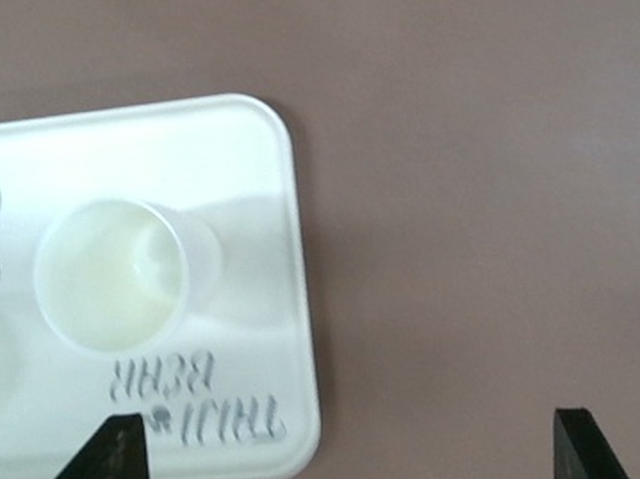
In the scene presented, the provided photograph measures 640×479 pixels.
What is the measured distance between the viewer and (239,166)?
41.1cm

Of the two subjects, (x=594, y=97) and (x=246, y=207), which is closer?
(x=594, y=97)

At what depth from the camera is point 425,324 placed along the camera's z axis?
1.310 ft

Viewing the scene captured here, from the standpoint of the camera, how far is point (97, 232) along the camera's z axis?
0.40 m

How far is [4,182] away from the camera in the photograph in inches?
17.35

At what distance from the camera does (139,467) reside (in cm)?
15.7

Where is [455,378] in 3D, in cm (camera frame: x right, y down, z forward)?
(7.8, 7.9, 39.8)

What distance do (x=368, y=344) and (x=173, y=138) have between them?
167 mm

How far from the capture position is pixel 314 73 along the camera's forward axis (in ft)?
1.32

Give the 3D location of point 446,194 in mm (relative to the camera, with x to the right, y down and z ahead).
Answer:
(73, -26, 392)

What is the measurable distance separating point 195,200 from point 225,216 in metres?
0.02

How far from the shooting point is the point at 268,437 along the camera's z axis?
0.42 meters

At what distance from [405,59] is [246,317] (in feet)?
0.58

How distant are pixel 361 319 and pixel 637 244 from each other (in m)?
0.16

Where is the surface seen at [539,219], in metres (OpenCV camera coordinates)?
(0.125, -0.011, 0.383)

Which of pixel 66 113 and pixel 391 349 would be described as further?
pixel 66 113

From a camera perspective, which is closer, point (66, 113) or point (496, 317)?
point (496, 317)

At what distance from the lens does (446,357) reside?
1.306 ft

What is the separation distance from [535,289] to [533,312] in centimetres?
1.3

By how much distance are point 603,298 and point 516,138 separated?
0.10 metres

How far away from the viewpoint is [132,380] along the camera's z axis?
432mm
